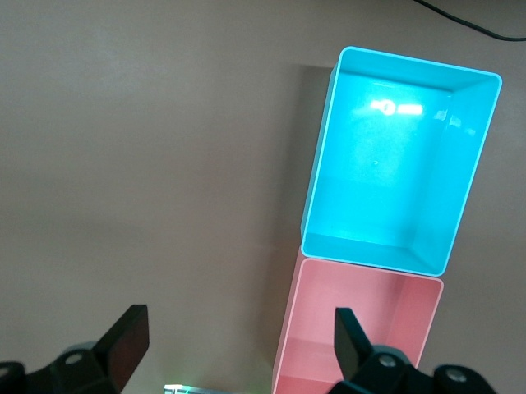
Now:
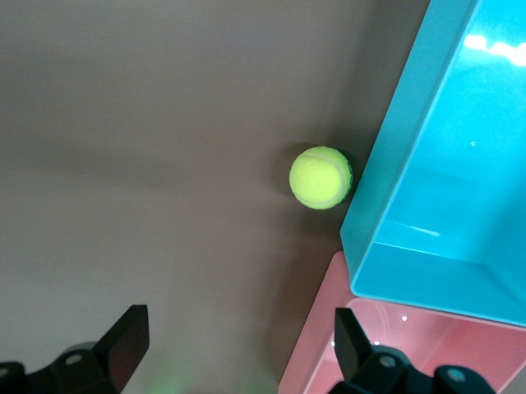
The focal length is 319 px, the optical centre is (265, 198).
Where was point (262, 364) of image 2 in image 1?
[258, 348]
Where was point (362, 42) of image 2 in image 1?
[294, 109]
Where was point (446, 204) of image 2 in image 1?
[369, 204]
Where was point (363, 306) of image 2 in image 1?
[327, 287]
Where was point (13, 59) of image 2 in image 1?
[100, 133]
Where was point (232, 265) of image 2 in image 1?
[229, 259]
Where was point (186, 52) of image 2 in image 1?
[196, 122]
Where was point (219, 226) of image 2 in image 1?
[219, 229]
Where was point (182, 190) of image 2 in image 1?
[194, 205]
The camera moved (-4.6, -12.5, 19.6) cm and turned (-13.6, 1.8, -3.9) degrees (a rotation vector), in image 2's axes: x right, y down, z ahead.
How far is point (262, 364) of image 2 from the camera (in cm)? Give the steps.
Same point in image 1: (258, 348)
Lens distortion: small
With the camera's turn undone = (258, 348) rotated by (13.6, -1.8, 3.9) degrees = (242, 263)
Disparity in y = 263 - 364 = -101 px
Pixels from centre = 263 - 198 = 65 px
Depth = (focal length * move down - pixels from centre * move ahead) / disparity = (319 * (-12.5) - 65 * 19.6) / (-101) = (-3987.5 - 1274) / (-101) = -5261.5 / (-101) = 52.1 cm
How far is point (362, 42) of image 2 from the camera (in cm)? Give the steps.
Same point in image 1: (294, 109)
Lens distortion: small
With the camera's turn undone = (294, 109) rotated by (13.6, -1.8, 3.9) degrees = (296, 22)
Disparity in x = 296 - 362 = -66 px
Pixels from centre = 296 - 265 = 31 px
Depth = (focal length * move right - pixels from centre * move ahead) / disparity = (319 * (-4.6) - 31 * 19.6) / (-66) = (-1467.4 - 607.6) / (-66) = -2075 / (-66) = 31.4 cm
